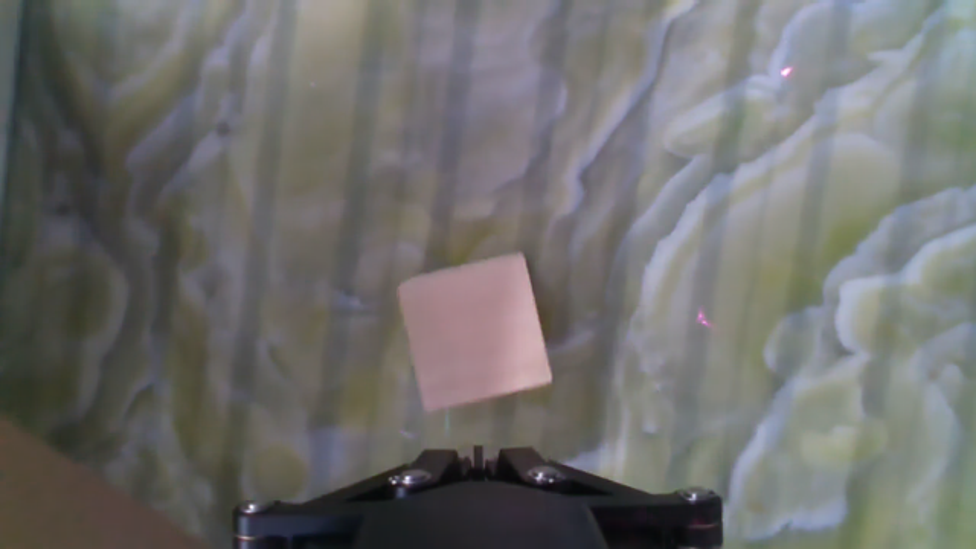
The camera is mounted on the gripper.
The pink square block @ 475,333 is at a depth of 25.7 cm.
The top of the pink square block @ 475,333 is 5.2 cm above the tabletop.
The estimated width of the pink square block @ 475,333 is 4.9 cm.
